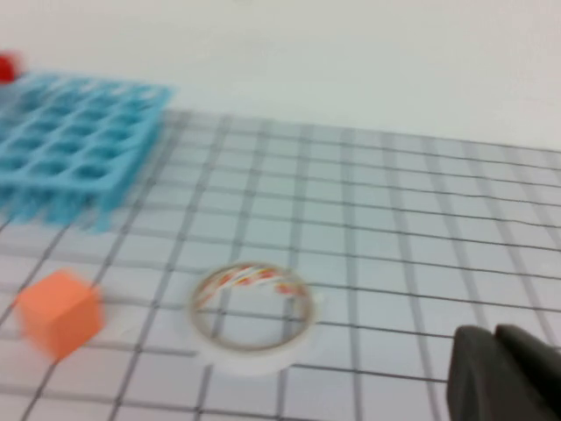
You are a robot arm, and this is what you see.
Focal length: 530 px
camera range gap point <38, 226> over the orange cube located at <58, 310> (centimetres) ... 11.5
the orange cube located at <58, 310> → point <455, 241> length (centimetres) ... 33.5
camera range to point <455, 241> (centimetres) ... 48.0
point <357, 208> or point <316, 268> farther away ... point <357, 208>
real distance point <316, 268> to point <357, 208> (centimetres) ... 10.2
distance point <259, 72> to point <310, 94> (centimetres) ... 6.4
